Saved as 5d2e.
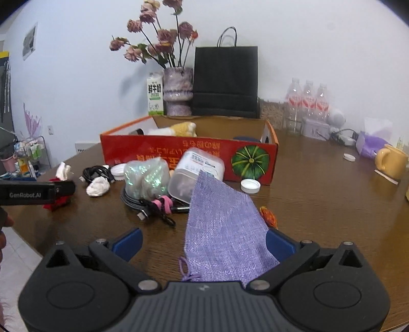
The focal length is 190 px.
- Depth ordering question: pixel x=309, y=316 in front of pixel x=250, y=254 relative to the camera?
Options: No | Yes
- Yes
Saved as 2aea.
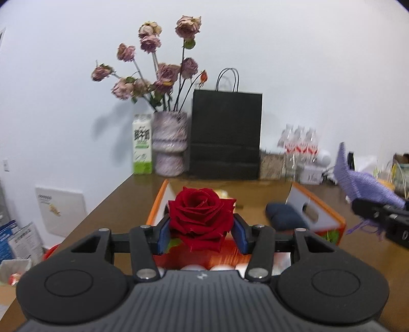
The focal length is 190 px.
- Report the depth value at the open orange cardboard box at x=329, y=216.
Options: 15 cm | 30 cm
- 30 cm
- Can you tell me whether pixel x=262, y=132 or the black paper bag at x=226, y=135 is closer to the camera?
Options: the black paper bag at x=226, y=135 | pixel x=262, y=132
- the black paper bag at x=226, y=135
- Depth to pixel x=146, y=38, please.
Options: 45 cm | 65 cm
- 45 cm
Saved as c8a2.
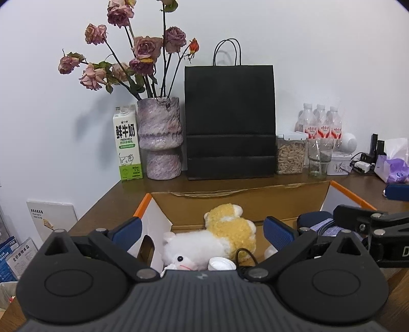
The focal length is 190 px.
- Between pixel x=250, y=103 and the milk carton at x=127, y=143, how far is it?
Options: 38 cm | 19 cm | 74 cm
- 38 cm
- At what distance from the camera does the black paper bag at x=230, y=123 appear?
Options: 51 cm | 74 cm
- 51 cm
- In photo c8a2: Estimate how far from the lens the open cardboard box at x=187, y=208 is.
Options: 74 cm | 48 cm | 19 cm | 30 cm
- 30 cm
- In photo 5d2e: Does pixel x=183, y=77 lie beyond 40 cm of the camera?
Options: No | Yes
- Yes
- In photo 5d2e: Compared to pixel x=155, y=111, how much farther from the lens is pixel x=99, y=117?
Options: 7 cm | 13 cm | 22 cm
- 22 cm
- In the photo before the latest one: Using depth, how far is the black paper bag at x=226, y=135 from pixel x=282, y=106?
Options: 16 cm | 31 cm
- 31 cm
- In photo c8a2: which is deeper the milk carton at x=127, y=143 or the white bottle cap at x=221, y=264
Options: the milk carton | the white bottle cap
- the milk carton
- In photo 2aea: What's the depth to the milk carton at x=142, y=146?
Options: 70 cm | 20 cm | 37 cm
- 70 cm
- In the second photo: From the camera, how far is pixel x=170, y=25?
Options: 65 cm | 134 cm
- 65 cm
